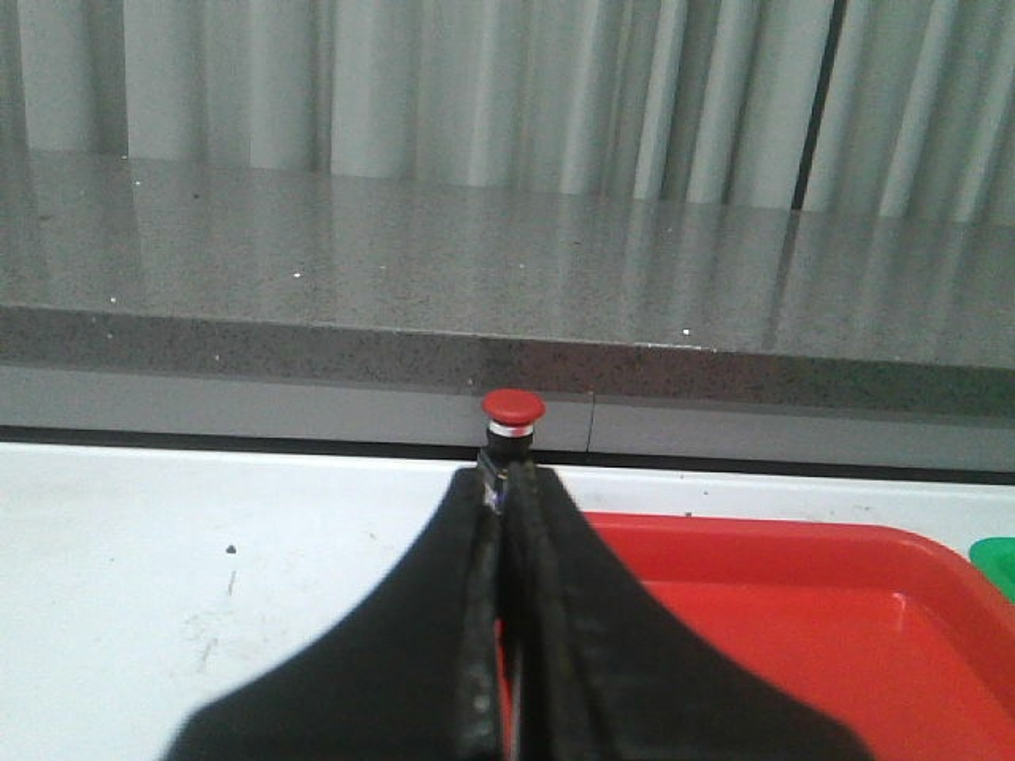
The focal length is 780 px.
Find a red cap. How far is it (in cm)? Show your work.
Pixel: (509, 405)
Edge pixels: (482, 407), (544, 407)
Size in the image = 544 - 482 = 62 px
Physical size: about 3.7 cm
Depth = focal length * physical size / size in the image = 780 * 3.7 / 62 = 46.5 cm
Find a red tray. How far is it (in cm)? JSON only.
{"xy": [865, 619], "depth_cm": 41.6}
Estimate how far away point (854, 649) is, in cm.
39.3
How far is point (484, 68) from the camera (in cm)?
107.1
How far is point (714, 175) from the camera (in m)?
1.163
